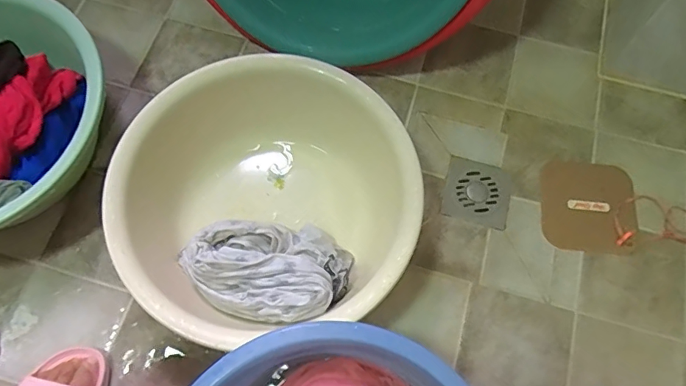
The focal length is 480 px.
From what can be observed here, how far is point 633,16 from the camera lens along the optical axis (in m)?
0.772

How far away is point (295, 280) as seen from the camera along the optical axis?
22.82 inches

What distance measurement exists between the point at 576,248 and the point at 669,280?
13.3cm

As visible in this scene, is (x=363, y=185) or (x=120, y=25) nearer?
(x=363, y=185)

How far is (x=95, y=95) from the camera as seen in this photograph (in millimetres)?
649

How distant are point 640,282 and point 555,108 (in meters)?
0.299

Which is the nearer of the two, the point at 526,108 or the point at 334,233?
the point at 334,233

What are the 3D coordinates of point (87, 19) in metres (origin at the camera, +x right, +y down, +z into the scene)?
(-0.445, -0.302, 0.844)

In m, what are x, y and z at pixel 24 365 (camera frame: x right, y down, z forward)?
(-0.426, 0.231, 0.649)

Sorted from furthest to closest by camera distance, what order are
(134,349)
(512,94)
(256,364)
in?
(512,94) → (134,349) → (256,364)

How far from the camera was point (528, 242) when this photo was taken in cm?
72.2

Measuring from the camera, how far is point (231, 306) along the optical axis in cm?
61.3

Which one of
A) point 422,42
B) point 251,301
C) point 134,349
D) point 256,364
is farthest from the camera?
point 422,42

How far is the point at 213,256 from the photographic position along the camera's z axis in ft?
1.955

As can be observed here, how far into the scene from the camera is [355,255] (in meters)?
0.692

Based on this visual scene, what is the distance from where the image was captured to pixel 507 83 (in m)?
0.819

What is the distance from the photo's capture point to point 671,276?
27.51 inches

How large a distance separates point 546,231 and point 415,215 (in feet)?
0.852

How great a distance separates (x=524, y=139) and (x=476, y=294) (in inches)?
10.55

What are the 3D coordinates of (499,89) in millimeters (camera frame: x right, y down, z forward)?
(263, -175, 814)

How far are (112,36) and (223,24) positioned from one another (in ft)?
0.630

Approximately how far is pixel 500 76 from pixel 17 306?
32.11 inches
